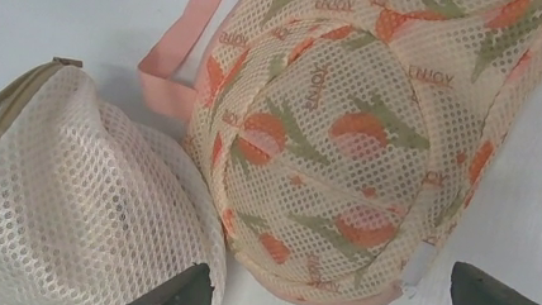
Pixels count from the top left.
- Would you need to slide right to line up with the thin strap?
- nope
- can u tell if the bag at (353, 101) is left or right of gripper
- Pretty sure it's right.
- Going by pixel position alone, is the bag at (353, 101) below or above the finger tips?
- The bag at (353, 101) appears above the finger tips in the photo.
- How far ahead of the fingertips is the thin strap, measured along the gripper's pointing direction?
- Roughly 6.4 inches ahead of the tips.
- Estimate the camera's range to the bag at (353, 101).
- Looks like 9.3 inches.
